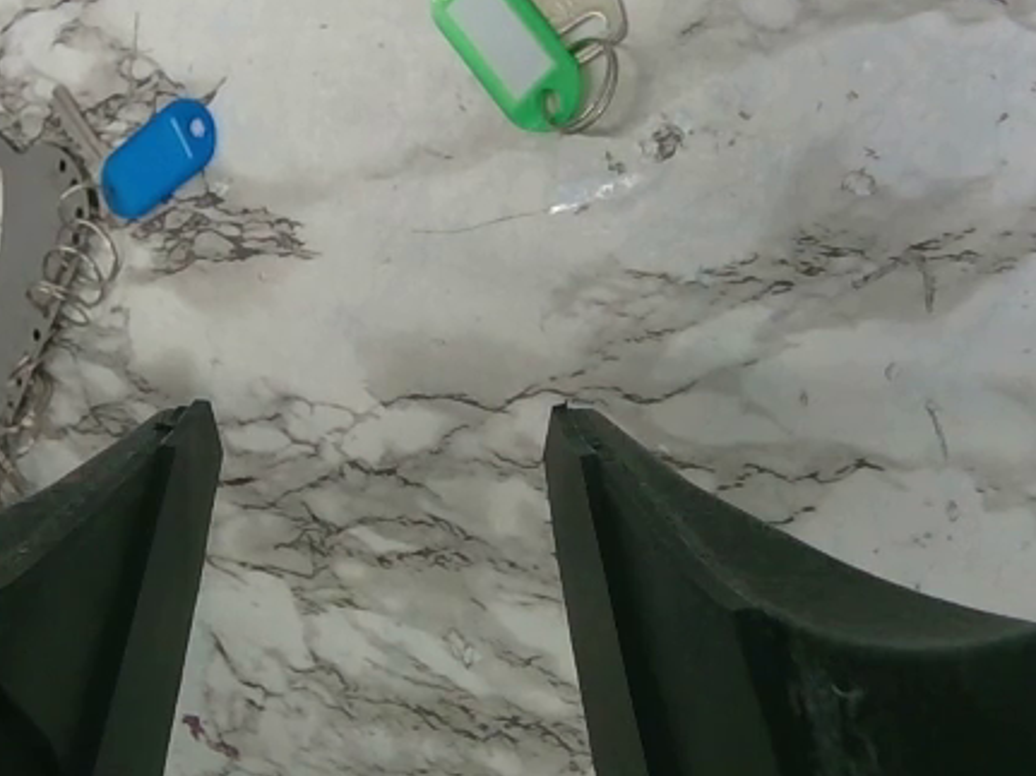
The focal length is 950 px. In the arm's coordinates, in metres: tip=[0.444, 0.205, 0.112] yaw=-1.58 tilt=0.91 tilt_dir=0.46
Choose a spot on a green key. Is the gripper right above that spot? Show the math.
Green key: pixel (489, 18)
Where the gripper would land: (587, 354)
Error right in the image ≈ -0.021 m
Error up in the image ≈ 0.082 m
Image right, in the arm's axes = (cos(yaw), sin(yaw)) = (cos(-1.58), sin(-1.58)) = (-0.009, -1.000)
Image up, in the arm's axes = (-sin(yaw), cos(yaw)) = (1.000, -0.009)
Move = error right * image right + error up * image up = -0.021 * (-0.009, -1.000) + 0.082 * (1.000, -0.009) = (0.082, 0.020) m
Goal = tip + move = (0.444, 0.205) + (0.082, 0.020) = (0.526, 0.225) m
Distance to move = sqrt(0.082^2 + 0.020^2) = 0.084 m
Lined up (within 0.02 m)? 0.084 >= 0.02, so no
